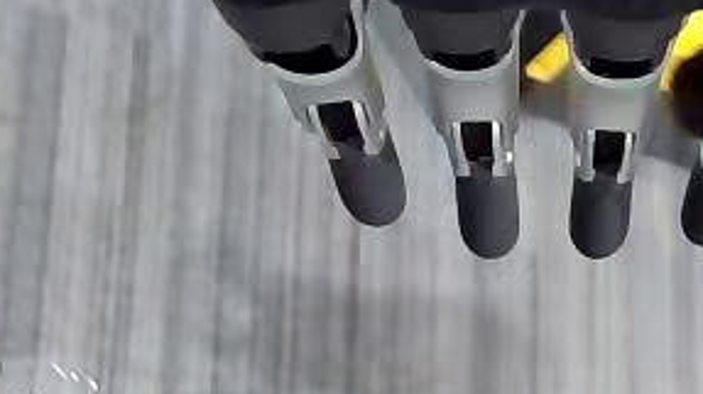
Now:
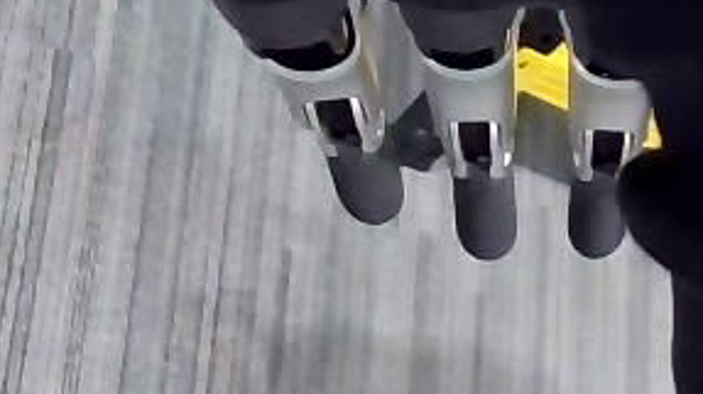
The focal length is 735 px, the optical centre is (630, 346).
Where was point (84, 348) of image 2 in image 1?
[181, 318]
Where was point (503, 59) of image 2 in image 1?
on the gripper
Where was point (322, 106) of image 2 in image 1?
on the gripper
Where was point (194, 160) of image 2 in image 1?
[265, 138]
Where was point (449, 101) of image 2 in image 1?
on the gripper
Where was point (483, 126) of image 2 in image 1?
on the gripper
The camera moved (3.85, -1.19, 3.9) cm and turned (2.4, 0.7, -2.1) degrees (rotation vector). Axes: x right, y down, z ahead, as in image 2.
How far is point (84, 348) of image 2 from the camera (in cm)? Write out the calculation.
In image 1: (181, 318)
Lens distortion: small
Without the rotation = (181, 318) rotated by (-2.4, -0.7, 2.1) degrees = (170, 332)
Disparity in x = 170 - 84 = 86 px
Pixels from centre = 170 - 630 = -460 px
Depth = (focal length * move right - pixels from centre * move ahead) / disparity = (735 * 3.85 - (-460) * 3.9) / 86 = (2829.75 - (-1794)) / 86 = 4623.75 / 86 = 53.8 cm
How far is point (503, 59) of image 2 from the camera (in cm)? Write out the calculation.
In image 1: it moves with the camera, so can't triangulate
Depth ≈ 14.0 cm
